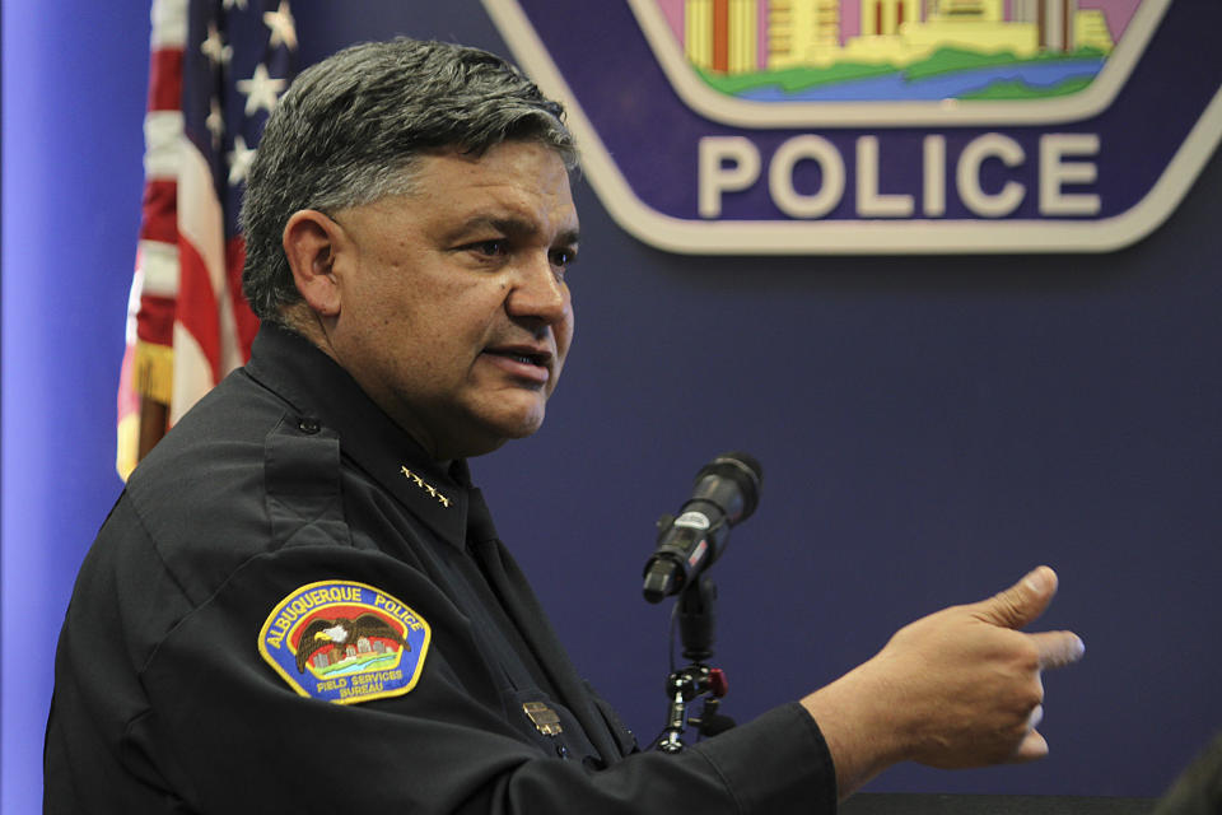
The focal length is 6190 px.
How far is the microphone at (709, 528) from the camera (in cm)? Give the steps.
Edges: (752, 457), (646, 600)
True size across the line of sight ≈ 11.1 cm
Size in pixels = √((752 - 646)² + (600 - 457)²) = 178 px
Depth = focal length · true size / size in pixels = 6190 · 11.1 / 178 = 386.0 cm
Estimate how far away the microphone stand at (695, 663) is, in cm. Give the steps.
Edges: (703, 574), (679, 751)
True size across the line of sight ≈ 11.1 cm
Size in pixels = √((703 - 679)² + (751 - 574)²) = 179 px
Depth = focal length · true size / size in pixels = 6190 · 11.1 / 179 = 383.8 cm
